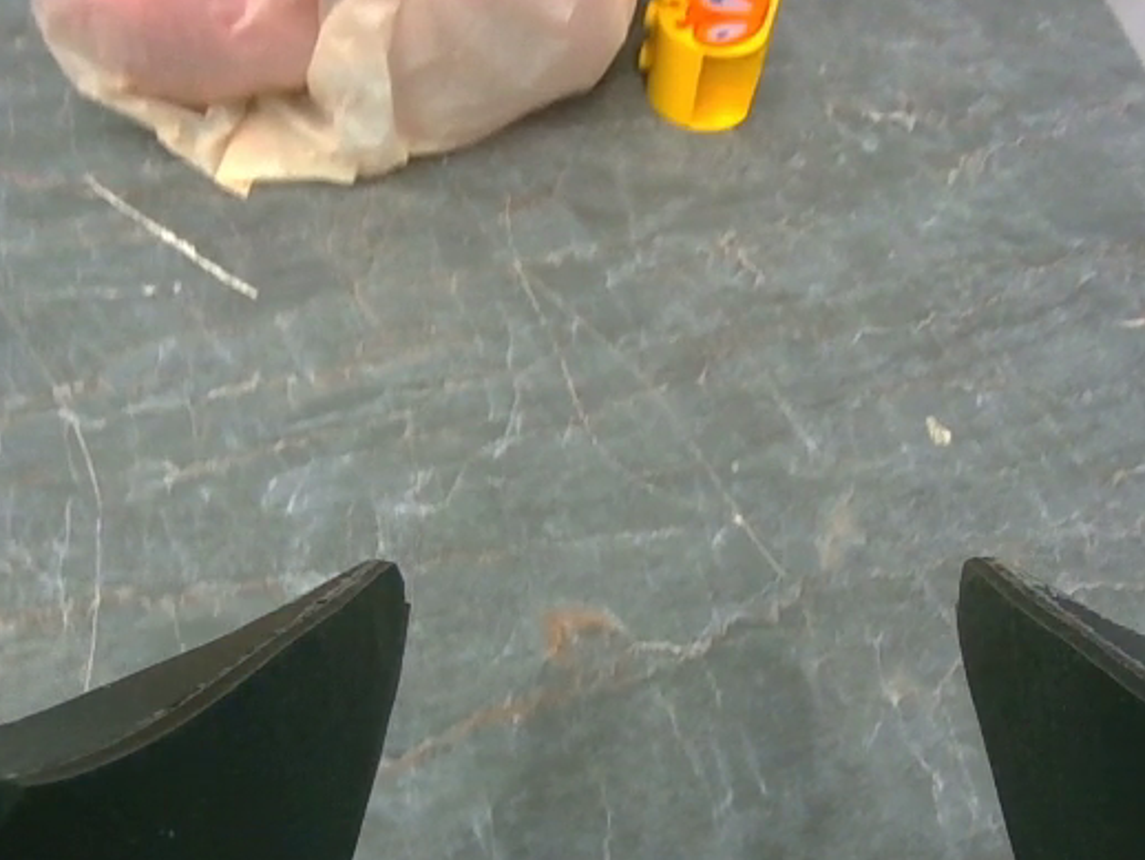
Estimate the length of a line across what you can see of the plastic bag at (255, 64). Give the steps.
Actual size: about 15.4 cm
Endpoints: (60, 64), (608, 64)
Apparent size = 608 - 60 = 548 px
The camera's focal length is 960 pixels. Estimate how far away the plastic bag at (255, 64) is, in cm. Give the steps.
Distance from the camera = focal length * actual size / apparent size = 960 * 15.4 / 548 = 27.0 cm
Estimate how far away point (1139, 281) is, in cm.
33.7
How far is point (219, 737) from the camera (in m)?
0.092
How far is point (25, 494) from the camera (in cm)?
22.4
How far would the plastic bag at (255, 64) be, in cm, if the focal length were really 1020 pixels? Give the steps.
Distance from the camera = focal length * actual size / apparent size = 1020 * 15.4 / 548 = 28.7 cm
